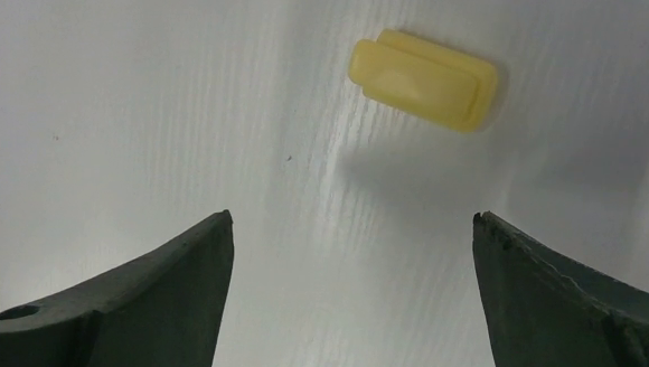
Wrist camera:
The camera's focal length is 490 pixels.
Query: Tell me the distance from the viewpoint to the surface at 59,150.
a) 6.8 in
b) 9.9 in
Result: b
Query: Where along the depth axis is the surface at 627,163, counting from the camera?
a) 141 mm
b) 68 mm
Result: a
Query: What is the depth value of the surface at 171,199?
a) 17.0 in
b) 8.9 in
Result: b
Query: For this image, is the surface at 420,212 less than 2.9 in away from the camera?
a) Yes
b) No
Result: b
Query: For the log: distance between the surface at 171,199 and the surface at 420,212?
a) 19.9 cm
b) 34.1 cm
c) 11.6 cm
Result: c
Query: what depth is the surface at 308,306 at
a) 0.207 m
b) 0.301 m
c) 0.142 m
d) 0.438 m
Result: a
